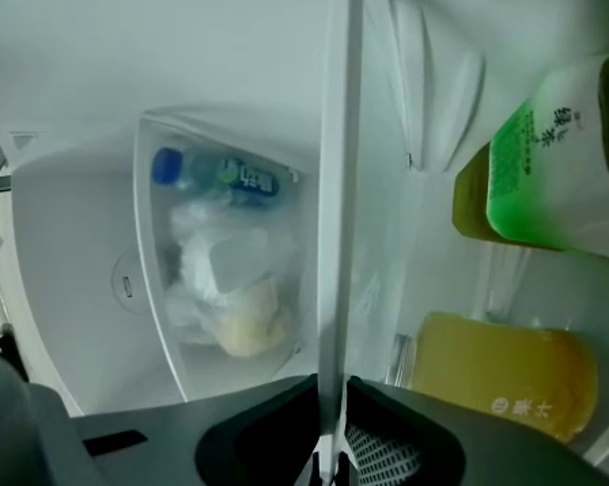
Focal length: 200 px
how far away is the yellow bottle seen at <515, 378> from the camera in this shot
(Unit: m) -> The z-distance from the camera to the yellow bottle seen at <515, 378> is 0.068m.
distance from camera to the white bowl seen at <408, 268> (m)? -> I can't find the white bowl in this picture.
